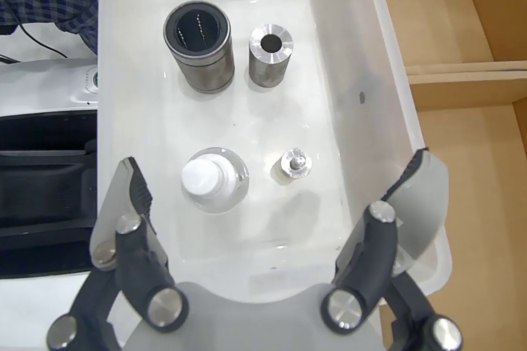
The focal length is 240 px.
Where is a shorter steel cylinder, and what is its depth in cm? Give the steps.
Pixel: (270, 42)
Opposite edges: (270, 87), (271, 24)
Apparent size = √((271 - 270)² + (87 - 24)²) = 63 px
Real size ≈ 5.9 cm
Depth = focal length × real size / apparent size = 240 × 5.9 / 63 = 22.5 cm
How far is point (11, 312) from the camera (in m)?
0.39
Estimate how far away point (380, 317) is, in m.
0.21
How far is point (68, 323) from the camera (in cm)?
6.5
